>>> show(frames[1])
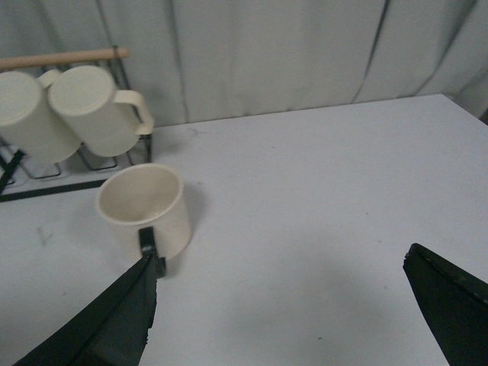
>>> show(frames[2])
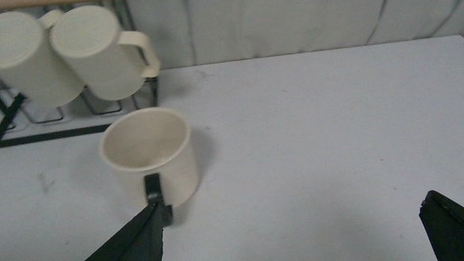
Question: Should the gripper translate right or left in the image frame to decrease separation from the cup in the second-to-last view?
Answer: left

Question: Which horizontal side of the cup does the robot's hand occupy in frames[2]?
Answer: right

